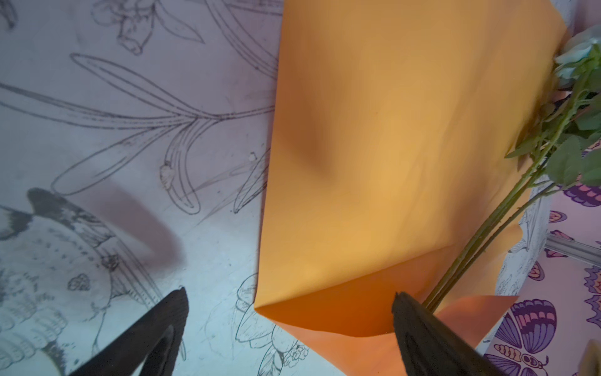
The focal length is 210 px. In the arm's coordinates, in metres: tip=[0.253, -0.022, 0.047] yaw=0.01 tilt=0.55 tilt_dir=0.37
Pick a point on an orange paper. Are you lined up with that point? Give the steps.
Orange paper: pixel (390, 163)
Where the gripper would land: (252, 256)
Error right in the picture ≈ 0.115 m
Error up in the picture ≈ 0.044 m
Picture right, in the arm's axes = (cos(yaw), sin(yaw)) = (cos(0.01), sin(0.01)) = (1.000, 0.010)
Picture up, in the arm's axes = (-sin(yaw), cos(yaw)) = (-0.010, 1.000)
Move = error right * picture right + error up * picture up = 0.115 * (1.000, 0.010) + 0.044 * (-0.010, 1.000) = (0.115, 0.045) m
Goal = tip + move = (0.253, -0.022) + (0.115, 0.045) = (0.368, 0.023) m
Distance to move = sqrt(0.115^2 + 0.045^2) = 0.123 m
Lined up (within 0.02 m)? 0.123 >= 0.02, so no
